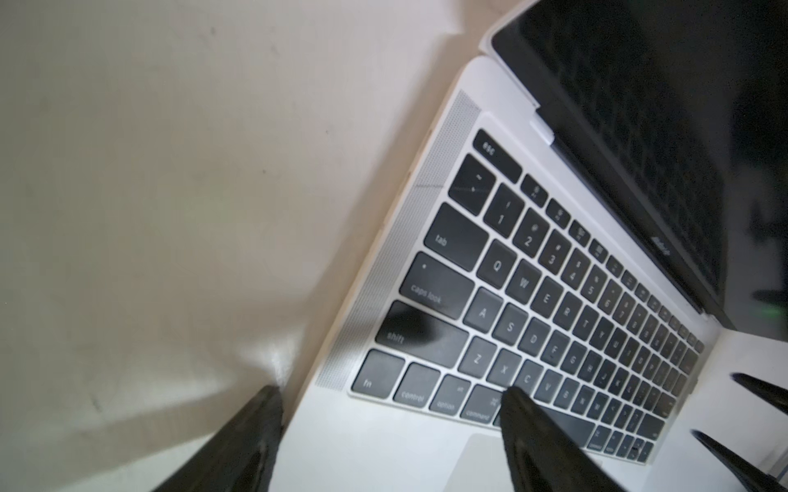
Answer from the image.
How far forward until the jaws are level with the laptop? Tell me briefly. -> 48 mm.
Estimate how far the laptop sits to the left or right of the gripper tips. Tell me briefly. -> Roughly 73 mm right.
